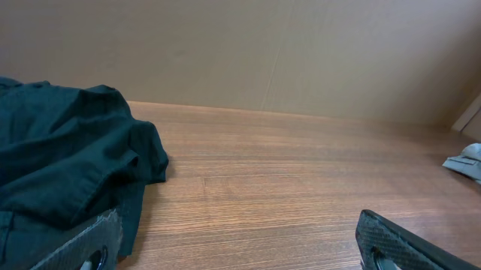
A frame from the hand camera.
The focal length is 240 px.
What's the remaining forward stroke to the black cloth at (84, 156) in centimeters?
14.1 cm

The black cloth sideways from the fingers: how far in centimeters?
left 15.9 cm

